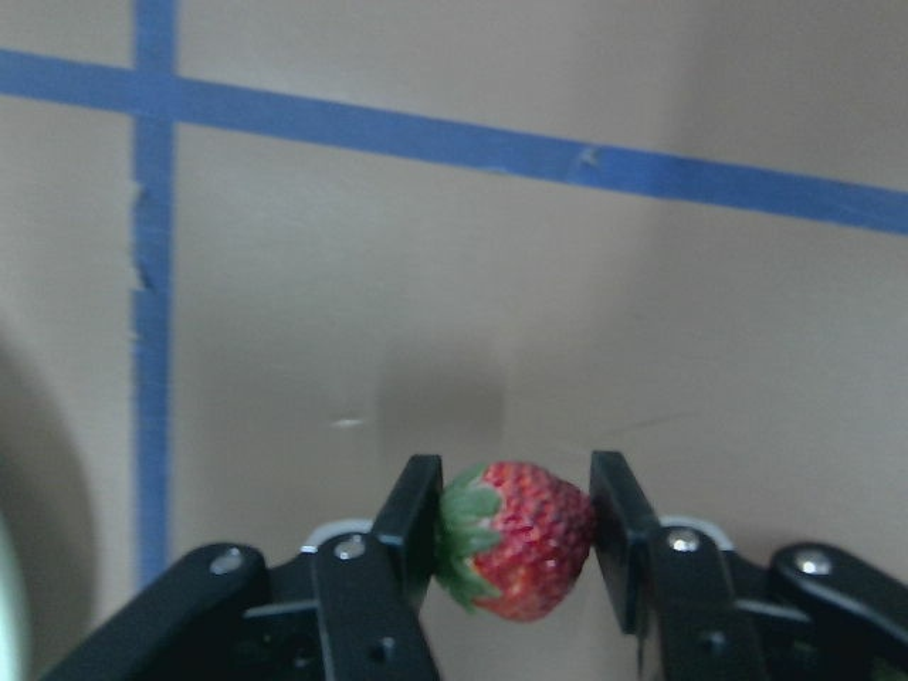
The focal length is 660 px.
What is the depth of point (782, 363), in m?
0.157
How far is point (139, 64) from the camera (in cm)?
13.8
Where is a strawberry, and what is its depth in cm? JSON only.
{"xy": [515, 528], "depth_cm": 13.1}
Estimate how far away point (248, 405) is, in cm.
15.8
